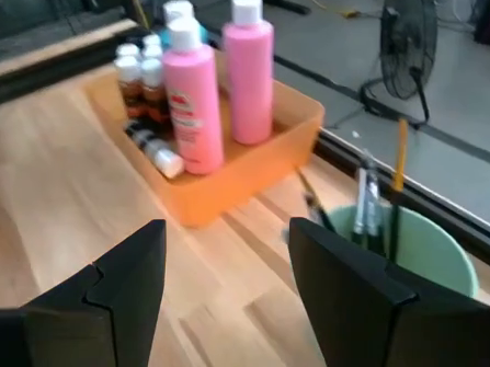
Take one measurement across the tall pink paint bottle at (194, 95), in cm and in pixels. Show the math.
True size ≈ 4.8 cm
Endpoints: (168, 98), (217, 93)
Size in pixels = √((217 - 168)² + (98 - 93)²) = 49 px
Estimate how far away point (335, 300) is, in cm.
7.7
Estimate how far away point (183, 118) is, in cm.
35.4
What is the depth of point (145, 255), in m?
0.078
